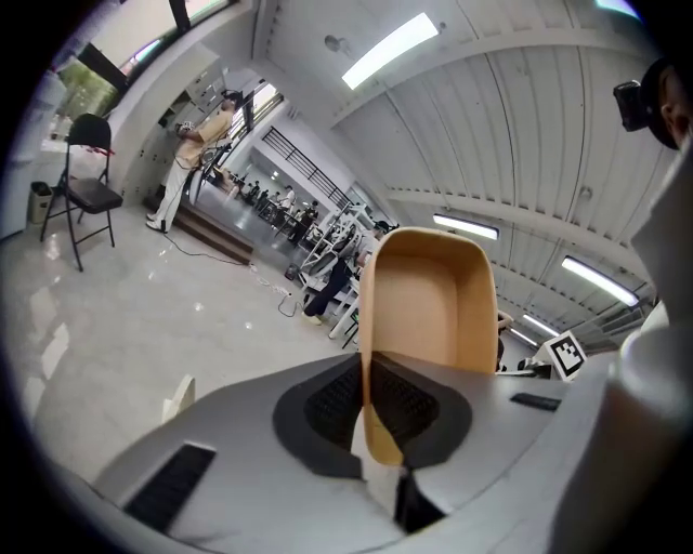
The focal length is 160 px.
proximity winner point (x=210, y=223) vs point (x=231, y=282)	point (x=231, y=282)
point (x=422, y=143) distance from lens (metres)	1.81
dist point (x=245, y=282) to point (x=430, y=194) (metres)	3.23
